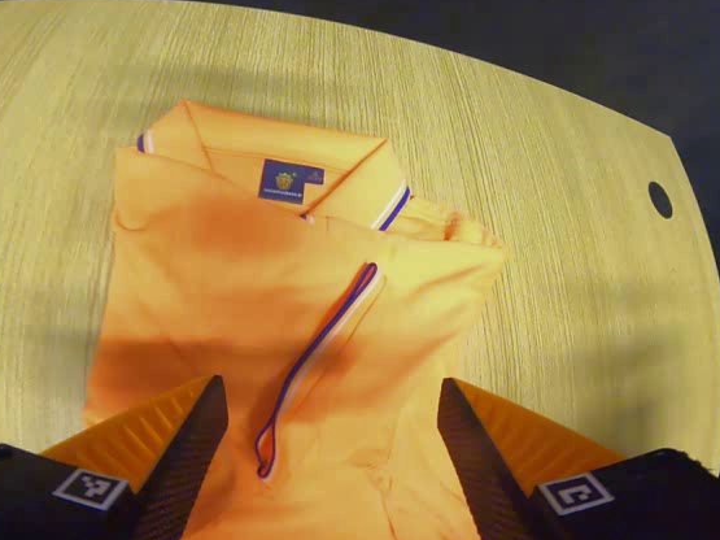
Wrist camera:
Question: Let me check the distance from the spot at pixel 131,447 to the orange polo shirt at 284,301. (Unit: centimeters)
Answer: 15.5

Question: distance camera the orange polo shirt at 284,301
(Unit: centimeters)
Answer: 24.6

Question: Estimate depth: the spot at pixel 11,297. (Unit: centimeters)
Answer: 19.3

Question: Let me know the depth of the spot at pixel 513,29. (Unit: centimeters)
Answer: 34.2

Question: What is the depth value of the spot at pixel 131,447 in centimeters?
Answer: 9.7

